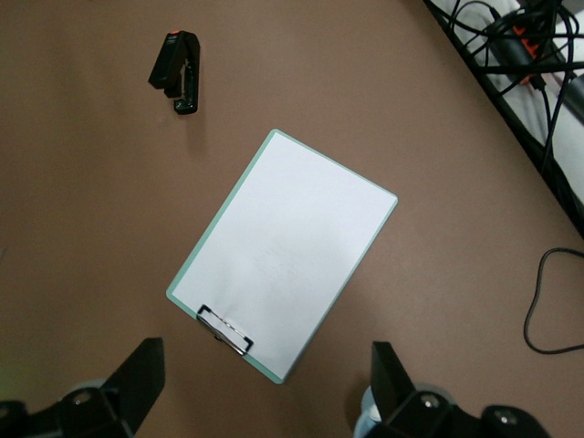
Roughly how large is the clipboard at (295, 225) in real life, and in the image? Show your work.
Physical span ≈ 30.4 cm
Opposite edges: (222, 339), (336, 163)
Span in pixels = √((336 - 222)² + (339 - 163)²) = 210 px
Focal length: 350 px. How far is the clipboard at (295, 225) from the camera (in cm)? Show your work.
Distance = focal length × physical span / span in pixels = 350 × 30.4 / 210 = 50.7 cm
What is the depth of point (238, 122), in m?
0.569
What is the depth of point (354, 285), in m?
0.488
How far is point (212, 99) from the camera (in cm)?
58.7
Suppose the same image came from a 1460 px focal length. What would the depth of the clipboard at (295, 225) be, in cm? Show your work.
Distance = focal length × physical span / span in pixels = 1460 × 30.4 / 210 = 211.4 cm
